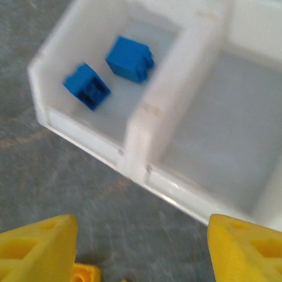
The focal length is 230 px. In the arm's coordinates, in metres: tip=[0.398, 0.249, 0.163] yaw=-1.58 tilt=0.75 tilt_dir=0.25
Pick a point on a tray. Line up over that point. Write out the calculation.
Tray: at (139, 120)
Going straight down, the gripper lands at: (176, 211)
Gap right in the image ~ -0.018 m
Gap up in the image ~ 0.068 m
Image right, in the arm's axes = (cos(yaw), sin(yaw)) = (cos(-1.58), sin(-1.58)) = (-0.009, -1.000)
Image up, in the arm's axes = (-sin(yaw), cos(yaw)) = (1.000, -0.009)
Move = gap right * image right + gap up * image up = -0.018 * (-0.009, -1.000) + 0.068 * (1.000, -0.009) = (0.068, 0.017) m
Target = tip + move = (0.398, 0.249) + (0.068, 0.017) = (0.466, 0.266) m
Distance to move = sqrt(0.068**2 + 0.017**2) = 0.070 m
Already lined up (within 0.02 m)? 0.070 >= 0.02, so no
